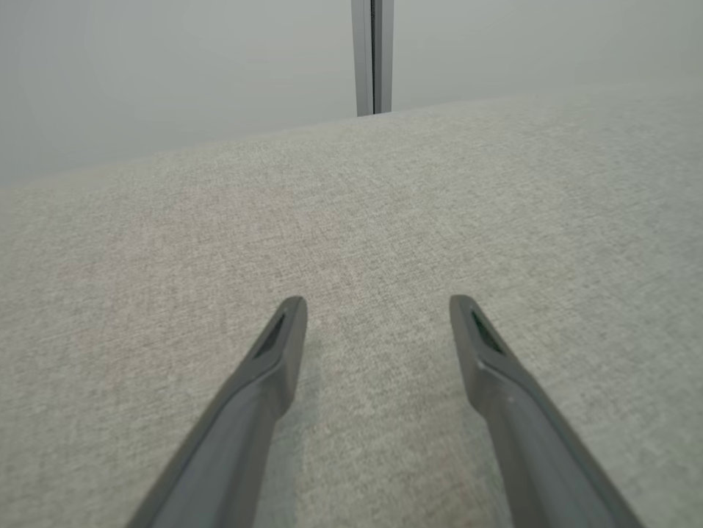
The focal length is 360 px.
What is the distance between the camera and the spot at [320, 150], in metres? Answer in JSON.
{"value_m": 0.237}
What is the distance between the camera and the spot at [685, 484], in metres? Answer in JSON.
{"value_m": 0.075}
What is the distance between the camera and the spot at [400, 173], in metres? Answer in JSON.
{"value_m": 0.199}
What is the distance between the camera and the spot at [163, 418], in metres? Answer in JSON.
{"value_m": 0.101}
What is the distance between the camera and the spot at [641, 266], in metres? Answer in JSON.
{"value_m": 0.130}
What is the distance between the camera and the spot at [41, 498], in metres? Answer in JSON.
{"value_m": 0.088}
